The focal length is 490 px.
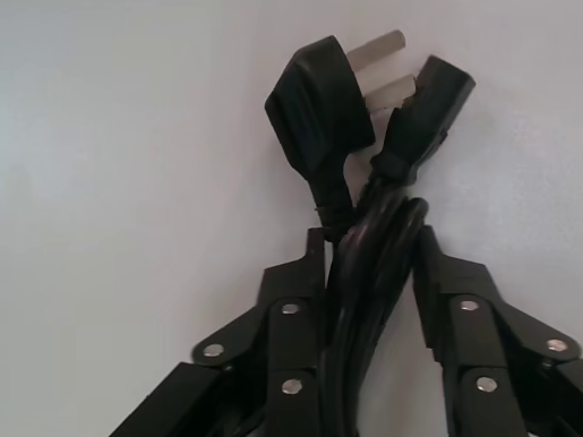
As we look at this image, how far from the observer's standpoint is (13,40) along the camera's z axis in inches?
8.12

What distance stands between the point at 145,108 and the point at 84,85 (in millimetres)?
26

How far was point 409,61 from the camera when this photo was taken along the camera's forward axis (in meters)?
0.18

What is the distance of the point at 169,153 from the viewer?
201 millimetres

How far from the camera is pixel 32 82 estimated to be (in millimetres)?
206

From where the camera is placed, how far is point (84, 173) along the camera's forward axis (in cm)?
20.6

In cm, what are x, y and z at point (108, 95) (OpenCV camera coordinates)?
(-7.1, -4.8, 20.2)

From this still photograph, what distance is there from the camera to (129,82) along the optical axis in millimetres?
201

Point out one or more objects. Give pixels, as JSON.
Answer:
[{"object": "power cord", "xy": [363, 247]}]

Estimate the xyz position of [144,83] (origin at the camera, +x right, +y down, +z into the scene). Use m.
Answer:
(-0.057, -0.053, 0.200)

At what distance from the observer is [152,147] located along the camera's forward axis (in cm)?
20.2

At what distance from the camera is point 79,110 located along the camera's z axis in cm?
20.5
